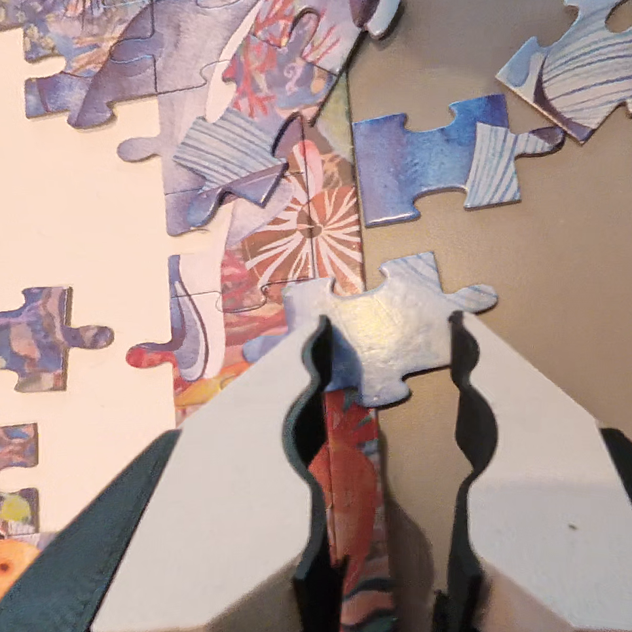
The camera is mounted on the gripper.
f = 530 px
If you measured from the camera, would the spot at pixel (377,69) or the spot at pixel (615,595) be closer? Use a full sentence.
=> Looking at the spot at pixel (377,69) and the spot at pixel (615,595), the camera sits closer to the spot at pixel (615,595).
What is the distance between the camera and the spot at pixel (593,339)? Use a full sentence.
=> The distance from the camera to the spot at pixel (593,339) is 0.138 metres.
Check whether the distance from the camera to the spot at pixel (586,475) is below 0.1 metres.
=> yep
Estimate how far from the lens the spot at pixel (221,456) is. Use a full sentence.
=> From where the picture was taken, the spot at pixel (221,456) is about 0.088 metres away.
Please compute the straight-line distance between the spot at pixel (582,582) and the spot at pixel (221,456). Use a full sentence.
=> The Euclidean distance from the spot at pixel (582,582) to the spot at pixel (221,456) measures 0.058 metres.
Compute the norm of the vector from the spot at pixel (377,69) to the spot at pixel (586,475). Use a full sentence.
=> The distance from the spot at pixel (377,69) to the spot at pixel (586,475) is 0.143 metres.
